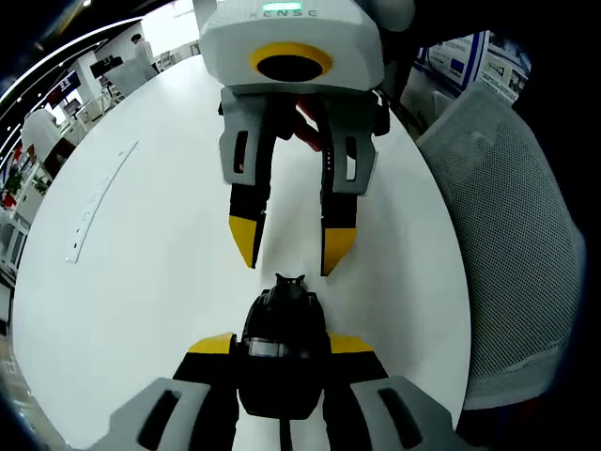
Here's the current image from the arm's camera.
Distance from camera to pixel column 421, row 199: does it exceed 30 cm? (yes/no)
no

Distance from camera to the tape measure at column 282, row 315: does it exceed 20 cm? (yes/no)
no

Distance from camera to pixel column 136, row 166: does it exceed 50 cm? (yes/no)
no

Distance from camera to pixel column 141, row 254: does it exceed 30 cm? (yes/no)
no

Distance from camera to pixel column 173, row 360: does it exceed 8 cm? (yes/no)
yes

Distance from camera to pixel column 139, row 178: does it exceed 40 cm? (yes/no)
no

